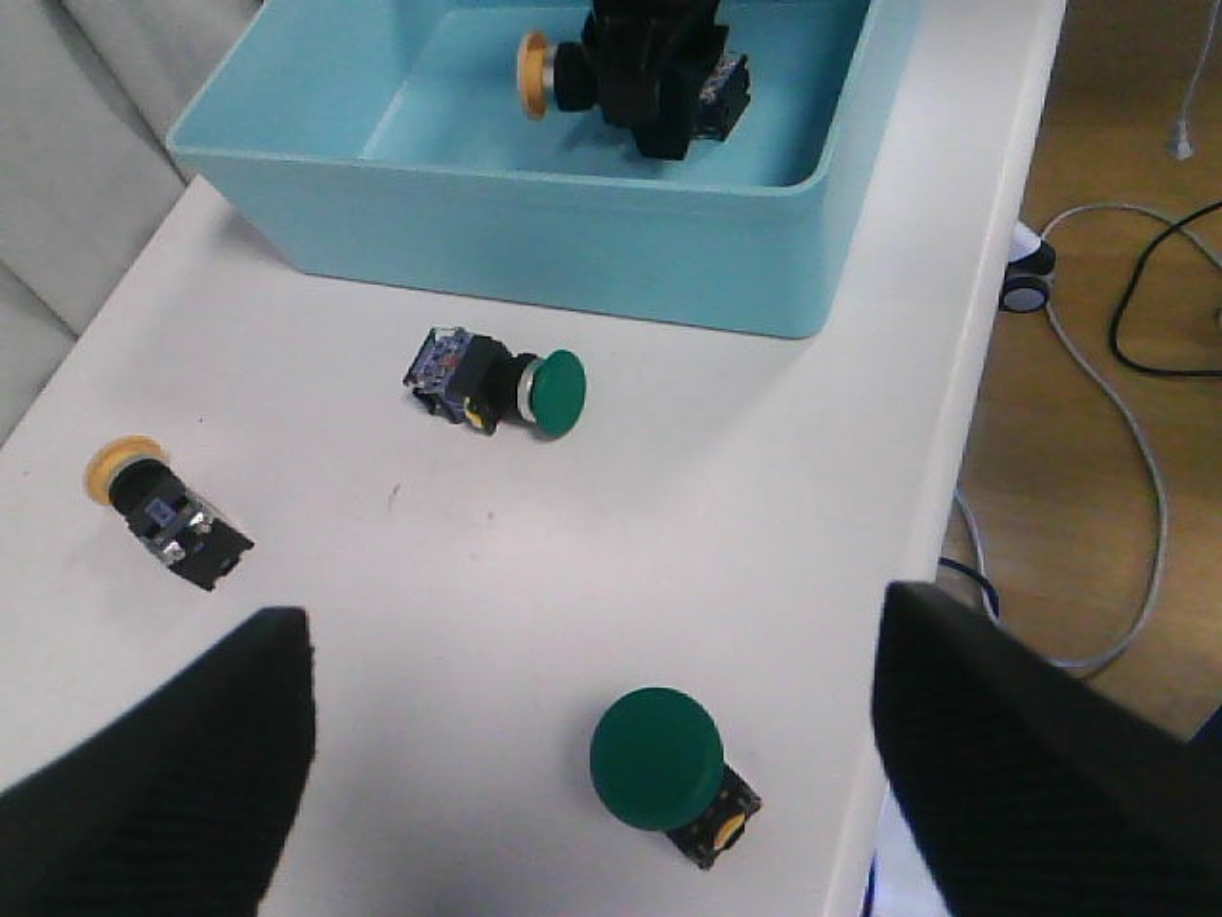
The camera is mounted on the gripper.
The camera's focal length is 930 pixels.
The box at (363, 128) lies at a distance from the green-capped button at (655, 746) of about 42.2 cm.
For the box versus the green-capped button at (655, 746), closer to the camera is the green-capped button.
Measured across, the green-capped button at (655, 746) comes to 3.7 cm.
